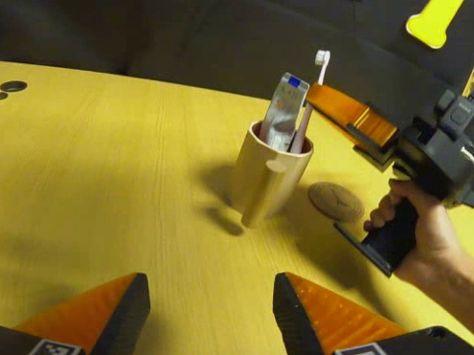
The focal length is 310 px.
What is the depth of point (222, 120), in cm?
55.9
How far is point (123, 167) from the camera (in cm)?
37.3
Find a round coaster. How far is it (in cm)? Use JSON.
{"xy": [335, 200], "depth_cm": 41.7}
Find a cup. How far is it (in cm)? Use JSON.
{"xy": [267, 173], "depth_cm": 27.6}
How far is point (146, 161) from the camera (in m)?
0.398
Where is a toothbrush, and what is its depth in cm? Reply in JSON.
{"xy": [297, 140], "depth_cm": 33.5}
